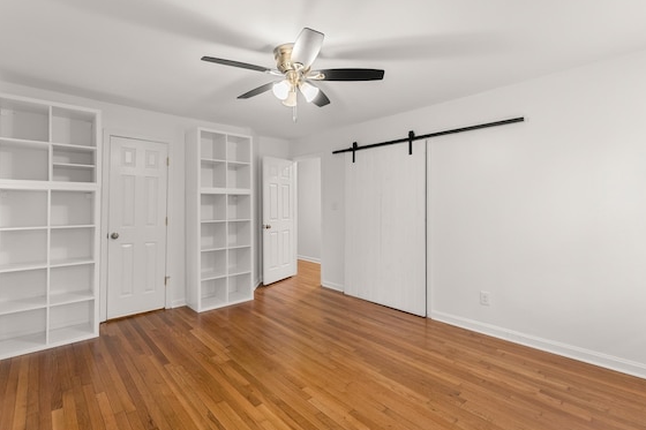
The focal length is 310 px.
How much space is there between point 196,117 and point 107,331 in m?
2.75

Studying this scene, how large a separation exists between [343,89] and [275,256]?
10.0ft

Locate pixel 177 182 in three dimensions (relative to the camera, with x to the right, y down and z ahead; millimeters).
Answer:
(-1930, -424, 4054)

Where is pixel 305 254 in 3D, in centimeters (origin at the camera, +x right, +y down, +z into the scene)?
(-46, 96, 768)

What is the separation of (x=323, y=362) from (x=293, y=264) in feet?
10.2

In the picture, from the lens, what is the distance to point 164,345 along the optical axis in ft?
9.65

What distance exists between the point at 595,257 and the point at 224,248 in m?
3.88

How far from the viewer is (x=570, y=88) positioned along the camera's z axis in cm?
282

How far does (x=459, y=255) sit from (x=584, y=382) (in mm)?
1433

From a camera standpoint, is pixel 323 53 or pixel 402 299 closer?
pixel 323 53

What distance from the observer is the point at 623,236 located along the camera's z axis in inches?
103

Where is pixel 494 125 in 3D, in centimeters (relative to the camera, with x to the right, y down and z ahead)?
(171, -90, 322)

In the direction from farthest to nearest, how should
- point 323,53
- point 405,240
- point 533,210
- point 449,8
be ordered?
point 405,240
point 533,210
point 323,53
point 449,8

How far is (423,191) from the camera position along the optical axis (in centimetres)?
380

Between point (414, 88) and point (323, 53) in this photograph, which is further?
point (414, 88)

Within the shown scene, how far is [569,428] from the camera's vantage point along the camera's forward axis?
1955 mm

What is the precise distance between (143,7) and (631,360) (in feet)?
14.1

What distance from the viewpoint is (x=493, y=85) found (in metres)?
3.16

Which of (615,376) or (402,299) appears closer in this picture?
(615,376)

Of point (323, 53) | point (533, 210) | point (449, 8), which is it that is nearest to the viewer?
point (449, 8)

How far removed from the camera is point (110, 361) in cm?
261

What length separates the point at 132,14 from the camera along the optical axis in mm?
1886

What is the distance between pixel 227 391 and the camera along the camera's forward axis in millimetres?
2231
